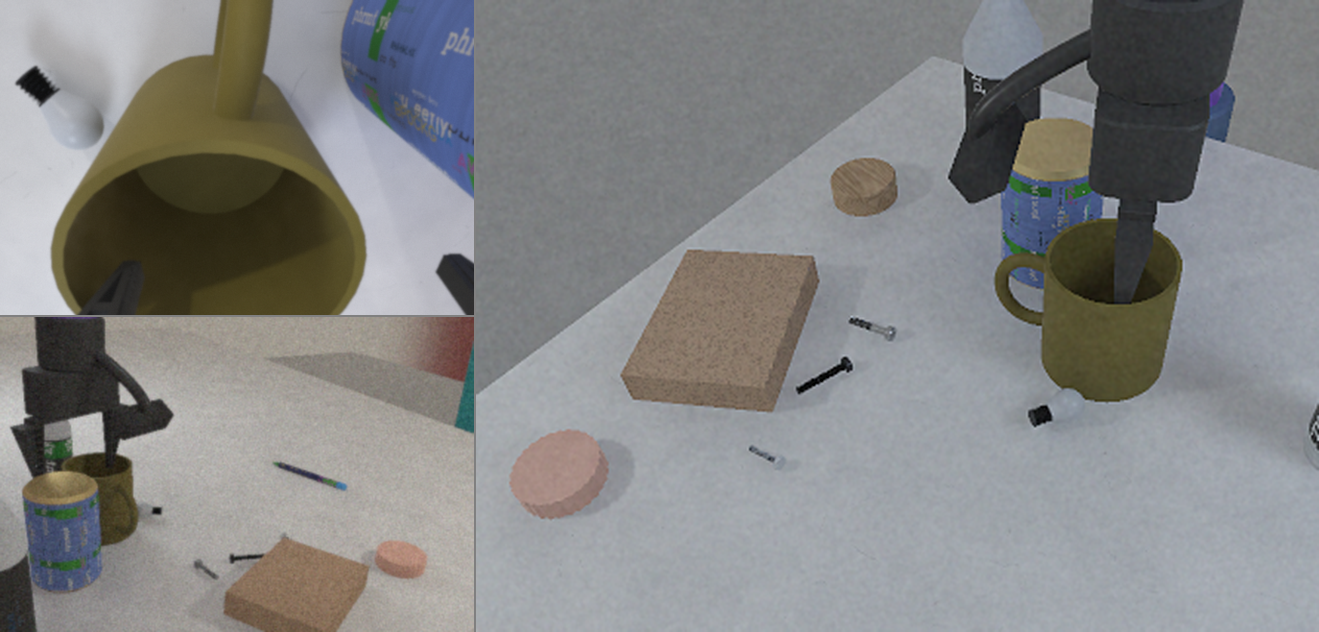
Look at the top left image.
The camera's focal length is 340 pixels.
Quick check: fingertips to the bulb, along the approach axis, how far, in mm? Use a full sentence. In the pointing direction, the distance still to close between the jaws and the bulb is 55 millimetres.
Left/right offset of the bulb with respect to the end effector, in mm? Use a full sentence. Compared with the fingertips, the bulb sits off to the side by 85 millimetres left.
